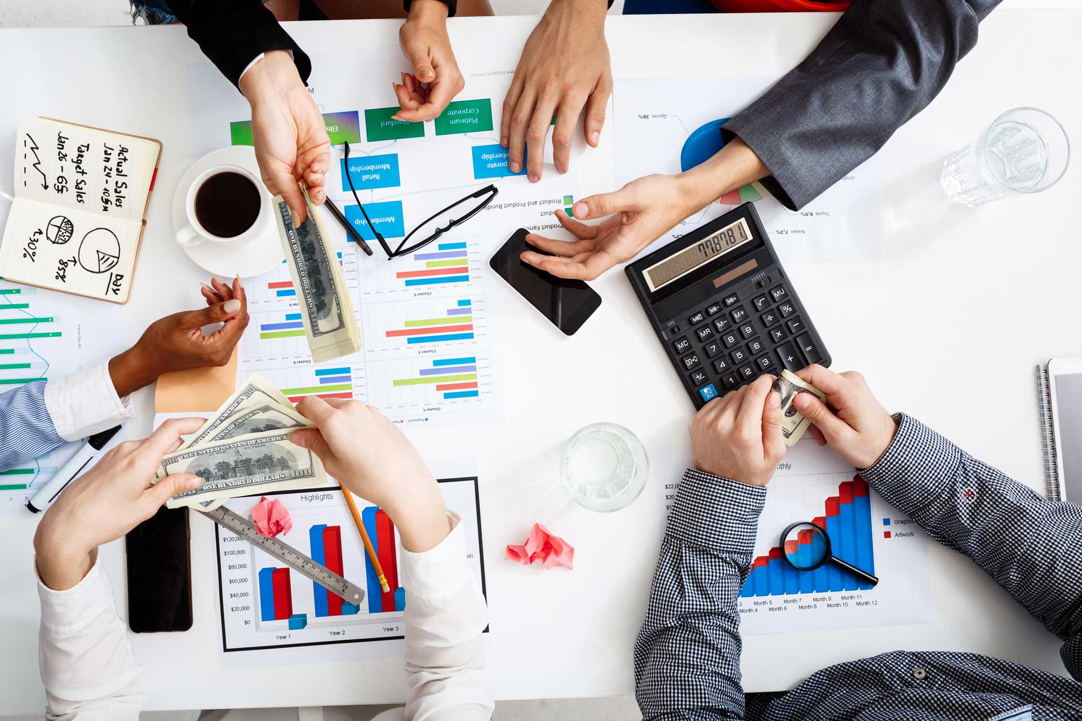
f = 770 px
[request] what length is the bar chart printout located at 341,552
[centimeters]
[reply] 29.3cm
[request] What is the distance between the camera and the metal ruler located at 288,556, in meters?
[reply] 0.828m
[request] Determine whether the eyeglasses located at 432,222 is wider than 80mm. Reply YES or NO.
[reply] YES
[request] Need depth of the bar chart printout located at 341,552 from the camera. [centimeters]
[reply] 83.5cm
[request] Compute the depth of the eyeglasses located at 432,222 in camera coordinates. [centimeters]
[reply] 83.9cm
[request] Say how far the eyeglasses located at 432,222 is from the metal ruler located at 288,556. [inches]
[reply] 15.5in
